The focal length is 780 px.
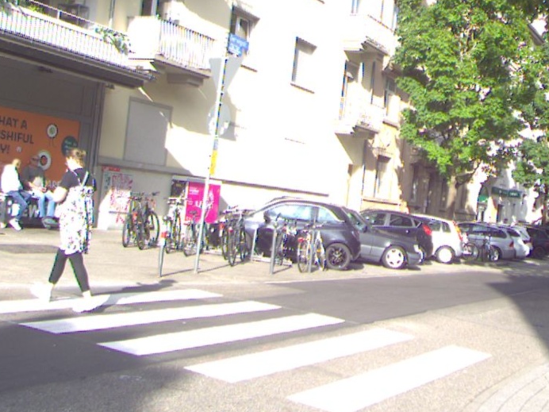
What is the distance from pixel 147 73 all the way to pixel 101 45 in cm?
207

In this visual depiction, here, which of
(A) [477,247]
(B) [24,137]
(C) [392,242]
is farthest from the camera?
(A) [477,247]

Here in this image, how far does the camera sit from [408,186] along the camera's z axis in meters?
37.8

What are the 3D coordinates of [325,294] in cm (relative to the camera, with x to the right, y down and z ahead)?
(84, 137, 1252)

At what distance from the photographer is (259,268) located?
15375 millimetres

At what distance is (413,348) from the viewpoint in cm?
870

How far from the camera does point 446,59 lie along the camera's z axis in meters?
26.0

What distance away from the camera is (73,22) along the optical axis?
19.8m

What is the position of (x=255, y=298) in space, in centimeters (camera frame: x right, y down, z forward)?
(-26, 129, 1134)

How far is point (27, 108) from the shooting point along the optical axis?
17.7m

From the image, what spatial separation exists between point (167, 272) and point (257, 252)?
4180mm

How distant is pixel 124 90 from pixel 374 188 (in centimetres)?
1619

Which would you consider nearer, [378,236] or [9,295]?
[9,295]

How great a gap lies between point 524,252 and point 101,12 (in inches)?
817

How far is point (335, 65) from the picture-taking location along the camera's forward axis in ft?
98.5

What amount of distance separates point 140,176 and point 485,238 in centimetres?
1487

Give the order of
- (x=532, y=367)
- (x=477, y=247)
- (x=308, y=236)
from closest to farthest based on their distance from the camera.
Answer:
(x=532, y=367), (x=308, y=236), (x=477, y=247)

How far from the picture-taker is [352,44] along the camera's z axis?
3022 centimetres

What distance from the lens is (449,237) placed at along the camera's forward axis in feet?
83.2

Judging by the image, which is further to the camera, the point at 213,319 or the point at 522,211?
the point at 522,211

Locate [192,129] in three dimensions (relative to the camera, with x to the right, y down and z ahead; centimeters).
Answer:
(-233, -211, 2292)

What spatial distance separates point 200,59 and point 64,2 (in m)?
3.67

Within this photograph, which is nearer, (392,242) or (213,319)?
(213,319)
